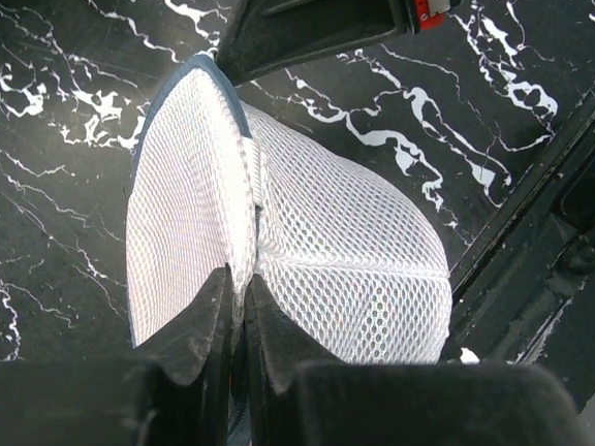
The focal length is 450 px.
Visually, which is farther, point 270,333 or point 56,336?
point 56,336

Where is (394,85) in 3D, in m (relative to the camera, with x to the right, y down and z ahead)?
(0.073, -0.106, 0.353)

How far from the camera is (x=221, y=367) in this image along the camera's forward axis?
0.071 metres

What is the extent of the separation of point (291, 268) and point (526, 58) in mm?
318

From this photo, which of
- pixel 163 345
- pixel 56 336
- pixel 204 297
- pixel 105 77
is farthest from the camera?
pixel 105 77

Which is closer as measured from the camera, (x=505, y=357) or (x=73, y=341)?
(x=73, y=341)

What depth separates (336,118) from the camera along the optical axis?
342 millimetres

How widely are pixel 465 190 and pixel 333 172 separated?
7.47 inches

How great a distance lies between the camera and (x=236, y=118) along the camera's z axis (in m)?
0.161

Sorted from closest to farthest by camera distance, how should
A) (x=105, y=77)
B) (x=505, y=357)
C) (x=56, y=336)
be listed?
(x=56, y=336), (x=105, y=77), (x=505, y=357)

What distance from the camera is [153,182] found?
0.715 feet

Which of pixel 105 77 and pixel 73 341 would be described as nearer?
pixel 73 341

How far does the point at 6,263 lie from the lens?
290 millimetres

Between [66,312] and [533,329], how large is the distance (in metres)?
0.338

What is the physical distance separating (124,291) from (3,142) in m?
0.140

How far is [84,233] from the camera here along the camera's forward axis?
302 millimetres

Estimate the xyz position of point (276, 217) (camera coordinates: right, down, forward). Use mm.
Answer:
(-8, -2, 158)

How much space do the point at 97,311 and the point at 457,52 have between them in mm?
335

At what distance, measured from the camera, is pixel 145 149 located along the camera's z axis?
0.222 meters

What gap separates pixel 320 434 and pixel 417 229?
7.56 inches

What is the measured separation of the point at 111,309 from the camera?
0.299 m

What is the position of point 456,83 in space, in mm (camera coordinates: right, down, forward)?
(122, -109, 362)

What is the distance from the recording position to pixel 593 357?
35.2cm
